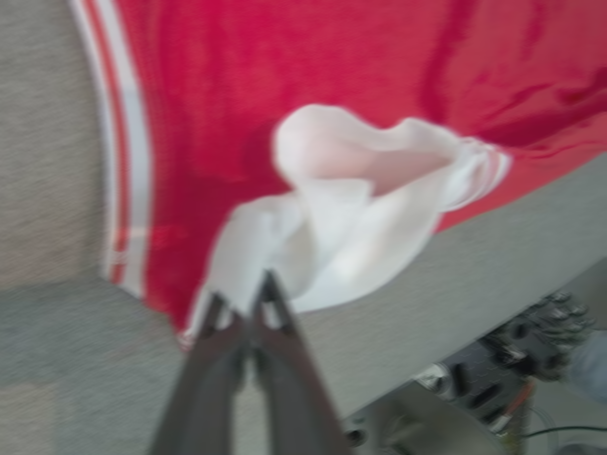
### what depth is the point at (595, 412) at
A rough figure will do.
88 cm.

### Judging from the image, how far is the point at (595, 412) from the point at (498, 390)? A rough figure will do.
That's roughly 41 cm.

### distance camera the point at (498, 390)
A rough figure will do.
Depth: 64 cm.

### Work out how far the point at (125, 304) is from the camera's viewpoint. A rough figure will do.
Depth: 17 cm.

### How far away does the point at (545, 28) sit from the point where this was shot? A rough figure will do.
It's about 23 cm away.

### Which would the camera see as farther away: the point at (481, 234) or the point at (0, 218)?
Farther: the point at (481, 234)

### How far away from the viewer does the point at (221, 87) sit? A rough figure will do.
The depth is 17 cm.

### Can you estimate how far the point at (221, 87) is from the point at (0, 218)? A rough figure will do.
11 cm or so.

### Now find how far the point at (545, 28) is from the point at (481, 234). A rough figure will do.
About 12 cm.

